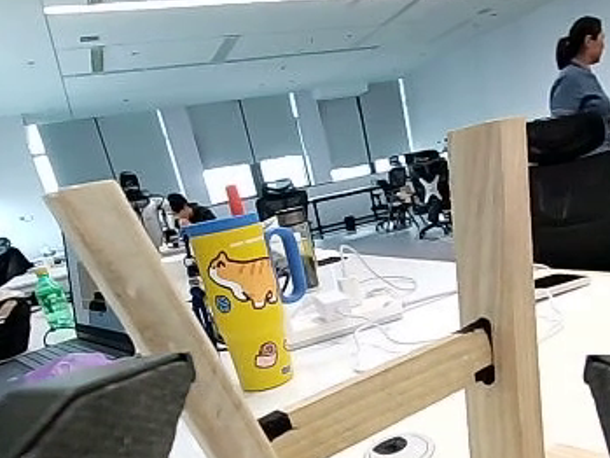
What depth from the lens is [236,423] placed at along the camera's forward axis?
169 millimetres

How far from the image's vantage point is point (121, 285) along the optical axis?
0.165 m

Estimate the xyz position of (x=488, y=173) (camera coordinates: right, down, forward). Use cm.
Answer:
(8.0, -2.4, 23.2)

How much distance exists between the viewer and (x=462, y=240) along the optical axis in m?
0.246

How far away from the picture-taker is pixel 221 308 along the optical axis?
0.625 meters

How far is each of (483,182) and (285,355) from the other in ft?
1.494

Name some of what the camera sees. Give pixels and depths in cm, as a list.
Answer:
- standing legs [502, 350]: 22.4 cm

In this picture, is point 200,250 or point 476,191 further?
point 200,250

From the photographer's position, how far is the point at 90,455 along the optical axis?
68 millimetres

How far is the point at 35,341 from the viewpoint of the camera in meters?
1.252

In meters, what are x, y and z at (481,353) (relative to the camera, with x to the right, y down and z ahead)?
(0.079, 0.055, 0.226)

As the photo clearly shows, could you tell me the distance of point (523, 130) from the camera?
0.753 ft

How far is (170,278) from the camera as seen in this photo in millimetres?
171

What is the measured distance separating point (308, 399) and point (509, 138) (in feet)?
0.453

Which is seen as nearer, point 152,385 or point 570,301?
point 152,385

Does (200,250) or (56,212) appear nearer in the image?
(56,212)

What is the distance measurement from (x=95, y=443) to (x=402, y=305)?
2.672ft

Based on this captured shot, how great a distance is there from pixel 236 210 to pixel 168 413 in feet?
1.822
